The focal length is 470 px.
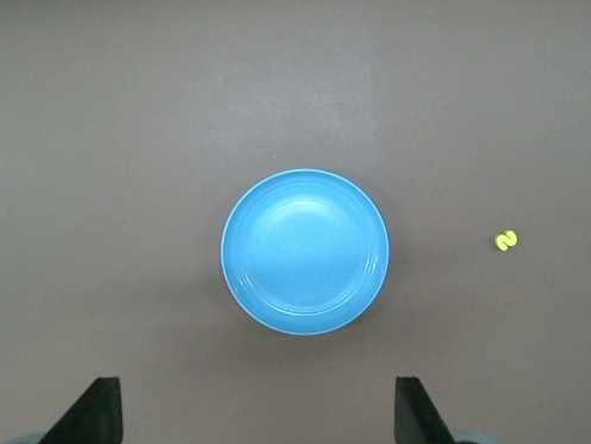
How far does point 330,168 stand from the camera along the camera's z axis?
563 mm

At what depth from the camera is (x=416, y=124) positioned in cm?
55.9

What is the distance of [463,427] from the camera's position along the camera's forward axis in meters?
0.594

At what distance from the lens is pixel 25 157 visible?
0.558 meters

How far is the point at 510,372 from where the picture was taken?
0.589m

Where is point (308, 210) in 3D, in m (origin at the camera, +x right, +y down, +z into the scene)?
(0.016, -0.014, 0.562)

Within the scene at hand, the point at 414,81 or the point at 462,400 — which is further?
the point at 462,400

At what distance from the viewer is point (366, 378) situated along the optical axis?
58.7 cm

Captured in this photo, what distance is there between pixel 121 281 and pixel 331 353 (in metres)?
0.276

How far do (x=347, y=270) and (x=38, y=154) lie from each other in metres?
0.402

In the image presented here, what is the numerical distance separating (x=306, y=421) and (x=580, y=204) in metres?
0.434

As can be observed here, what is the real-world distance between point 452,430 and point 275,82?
0.488 metres

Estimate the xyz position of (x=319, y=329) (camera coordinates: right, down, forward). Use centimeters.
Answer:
(2.8, 12.8, 55.7)

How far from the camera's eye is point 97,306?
57.6cm

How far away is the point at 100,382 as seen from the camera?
0.142m

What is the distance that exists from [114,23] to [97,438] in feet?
1.753

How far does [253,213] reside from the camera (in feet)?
1.829

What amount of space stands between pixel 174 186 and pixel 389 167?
0.262 m

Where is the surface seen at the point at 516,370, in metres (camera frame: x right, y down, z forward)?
(0.277, 0.186, 0.588)

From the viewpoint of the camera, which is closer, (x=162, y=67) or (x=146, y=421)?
(x=162, y=67)
